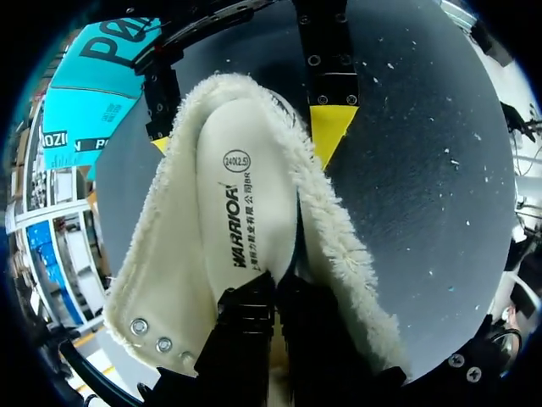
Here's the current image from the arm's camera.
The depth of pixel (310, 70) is 5.3 cm.
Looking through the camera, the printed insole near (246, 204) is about 9.7 cm away.
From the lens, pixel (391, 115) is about 8.0 cm away.
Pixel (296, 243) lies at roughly 9.3 cm from the camera.
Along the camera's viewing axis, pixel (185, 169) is 9.2 cm out.
